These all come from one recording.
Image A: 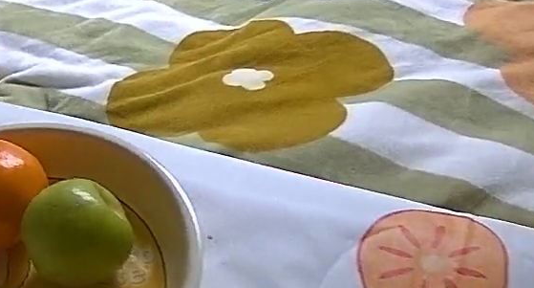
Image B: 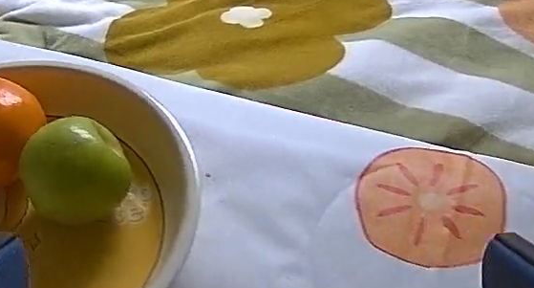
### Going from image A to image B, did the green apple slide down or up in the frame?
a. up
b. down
a

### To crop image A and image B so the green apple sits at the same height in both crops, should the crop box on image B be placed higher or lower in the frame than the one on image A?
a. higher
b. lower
a

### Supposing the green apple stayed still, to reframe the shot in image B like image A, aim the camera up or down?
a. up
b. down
a

